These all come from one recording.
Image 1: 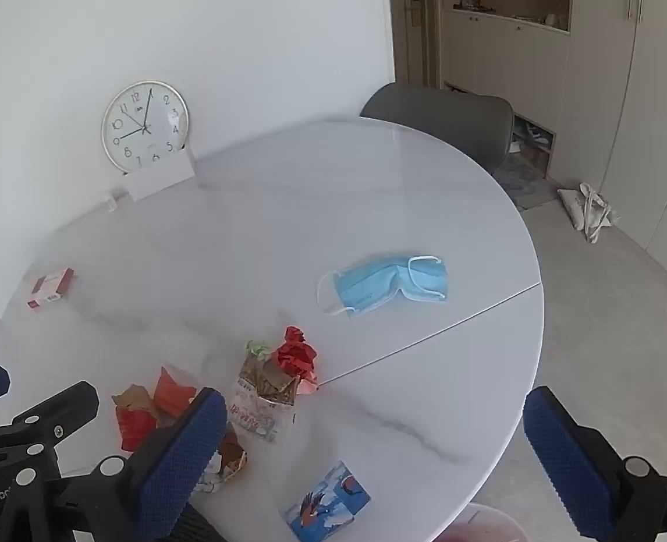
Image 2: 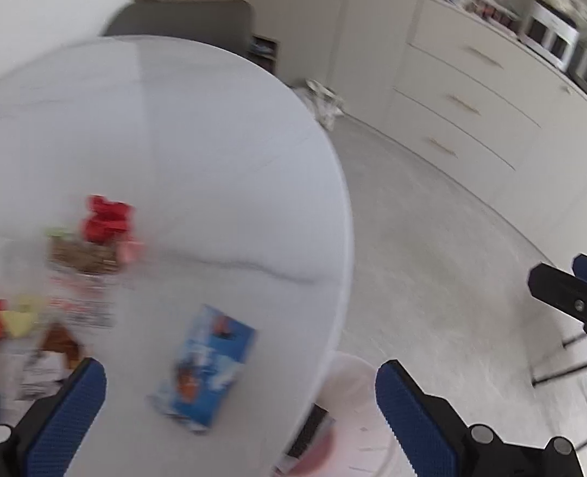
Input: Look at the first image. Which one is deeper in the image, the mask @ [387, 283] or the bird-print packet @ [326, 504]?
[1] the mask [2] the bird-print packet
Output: 1
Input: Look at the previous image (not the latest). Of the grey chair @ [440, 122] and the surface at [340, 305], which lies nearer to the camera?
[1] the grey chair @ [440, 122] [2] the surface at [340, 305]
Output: 2
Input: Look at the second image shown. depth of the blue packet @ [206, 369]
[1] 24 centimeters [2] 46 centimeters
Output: 1
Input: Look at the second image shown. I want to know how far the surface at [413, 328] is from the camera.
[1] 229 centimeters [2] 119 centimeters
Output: 2
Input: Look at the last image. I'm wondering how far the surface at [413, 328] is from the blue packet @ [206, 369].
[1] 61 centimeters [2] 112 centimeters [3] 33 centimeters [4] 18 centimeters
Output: 2
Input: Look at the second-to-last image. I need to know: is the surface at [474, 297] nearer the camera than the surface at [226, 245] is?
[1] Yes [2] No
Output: 1
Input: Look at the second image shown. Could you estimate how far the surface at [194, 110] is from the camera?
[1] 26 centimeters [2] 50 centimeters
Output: 2
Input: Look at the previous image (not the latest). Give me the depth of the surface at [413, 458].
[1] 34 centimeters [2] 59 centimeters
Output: 1
